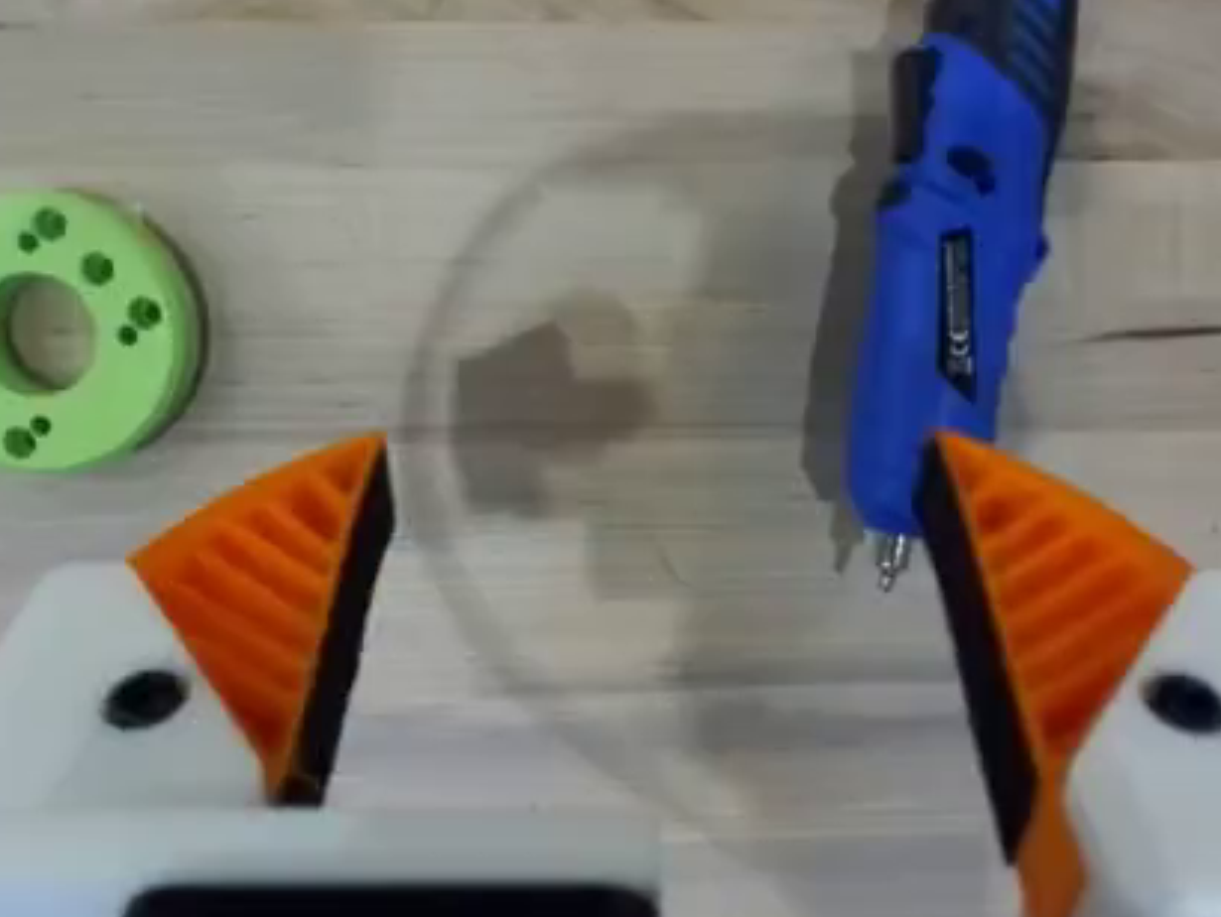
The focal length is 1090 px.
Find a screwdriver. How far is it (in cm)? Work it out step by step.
Pixel: (978, 81)
Endpoints: (876, 227), (1047, 248)
Size in pixels = sqrt((1047 - 876)**2 + (248 - 227)**2) = 172 px
Real size ~ 5.4 cm
Distance from the camera = focal length * real size / size in pixels = 1090 * 5.4 / 172 = 34.2 cm
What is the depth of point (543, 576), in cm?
37.5
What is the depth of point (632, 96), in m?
0.357
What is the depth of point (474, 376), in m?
0.366
